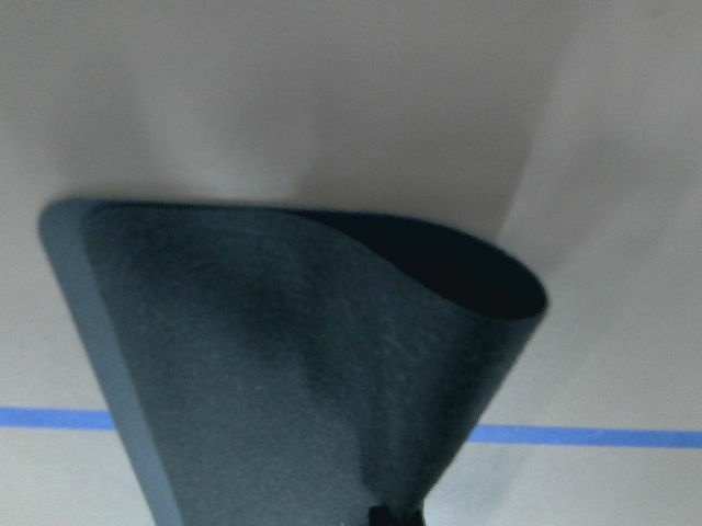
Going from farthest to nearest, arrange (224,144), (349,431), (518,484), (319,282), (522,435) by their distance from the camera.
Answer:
1. (518,484)
2. (522,435)
3. (349,431)
4. (319,282)
5. (224,144)

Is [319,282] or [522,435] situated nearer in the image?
[319,282]

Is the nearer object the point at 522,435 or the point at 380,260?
the point at 380,260

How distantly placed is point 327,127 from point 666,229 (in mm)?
85

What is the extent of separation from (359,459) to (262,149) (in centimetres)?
10.2

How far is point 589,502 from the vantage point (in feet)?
0.716

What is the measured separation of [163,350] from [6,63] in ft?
0.263

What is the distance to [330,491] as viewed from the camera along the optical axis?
170 mm

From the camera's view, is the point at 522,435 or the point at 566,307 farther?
the point at 522,435

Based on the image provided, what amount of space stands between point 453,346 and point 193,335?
0.070 metres

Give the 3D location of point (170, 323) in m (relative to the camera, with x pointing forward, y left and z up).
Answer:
(0.136, 0.049, -0.017)

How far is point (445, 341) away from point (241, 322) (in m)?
0.054

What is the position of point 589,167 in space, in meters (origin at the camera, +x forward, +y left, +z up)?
(0.109, -0.052, 0.020)

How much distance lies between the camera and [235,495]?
184 mm

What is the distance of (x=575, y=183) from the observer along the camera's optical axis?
0.112 m

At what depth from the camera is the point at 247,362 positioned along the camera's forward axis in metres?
0.143

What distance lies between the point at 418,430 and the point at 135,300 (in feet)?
0.271

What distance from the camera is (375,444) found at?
0.148m

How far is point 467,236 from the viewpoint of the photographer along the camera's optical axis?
0.121 meters

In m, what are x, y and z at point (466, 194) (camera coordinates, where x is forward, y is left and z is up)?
(0.114, -0.026, 0.015)

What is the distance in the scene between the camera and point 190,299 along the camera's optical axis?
13.1cm

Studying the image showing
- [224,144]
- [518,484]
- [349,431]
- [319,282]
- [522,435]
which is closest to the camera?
[224,144]

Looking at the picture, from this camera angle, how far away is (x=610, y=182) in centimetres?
11.2
